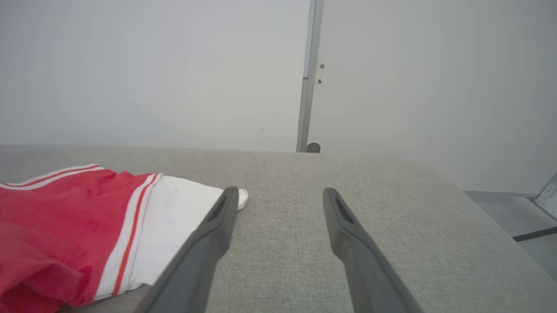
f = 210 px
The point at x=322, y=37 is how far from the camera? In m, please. 0.492m.
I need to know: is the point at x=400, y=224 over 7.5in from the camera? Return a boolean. True
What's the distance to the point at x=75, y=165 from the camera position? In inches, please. 12.2in.
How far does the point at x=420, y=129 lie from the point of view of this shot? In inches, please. 23.9in.
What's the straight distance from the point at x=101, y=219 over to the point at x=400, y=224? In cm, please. 31.7cm.
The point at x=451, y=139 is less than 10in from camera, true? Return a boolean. False
